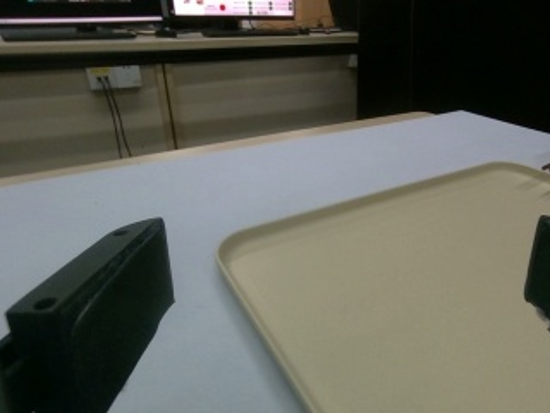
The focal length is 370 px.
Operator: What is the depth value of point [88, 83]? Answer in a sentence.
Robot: That's 132.7 cm.
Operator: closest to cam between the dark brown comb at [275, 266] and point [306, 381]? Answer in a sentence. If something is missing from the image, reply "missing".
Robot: missing
